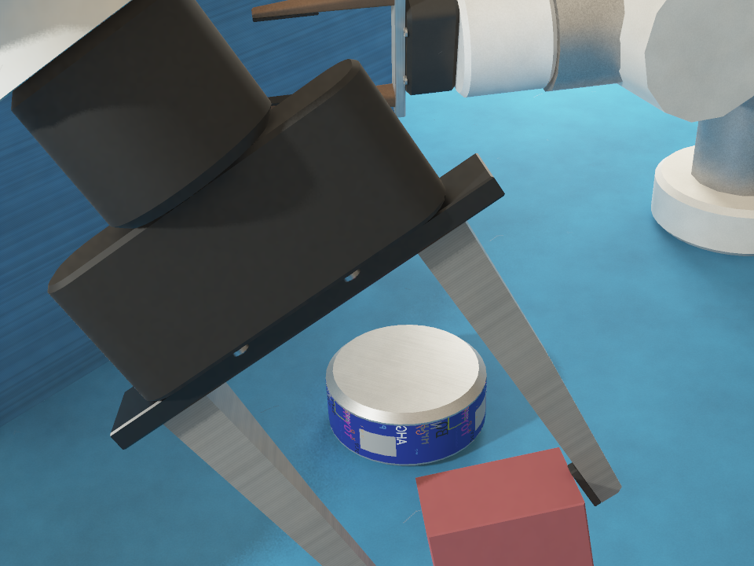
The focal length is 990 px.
Input: I need to know: is the point at (59,446) over 80 centimetres from the camera? Return a boolean.
Output: false
Input: please estimate depth for the point at (591,513)
(Unit: cm) A rough figure will do. Say it as you would aloud.
Output: forty-seven centimetres
Input: Can you measure the can seen at (406,395) to the point at (11,185)? (Unit: cm) A rough figure will do. Say it as you would aloud.
Output: twenty-three centimetres
Input: Could you figure out which of the point at (751,181) and the can seen at (406,395) is farther away?
Output: the point at (751,181)
Input: Estimate how far from the lens the point at (419,370) is. (Unit: cm) A rough figure will do. Say it as you would aloud.
Output: fifty-two centimetres
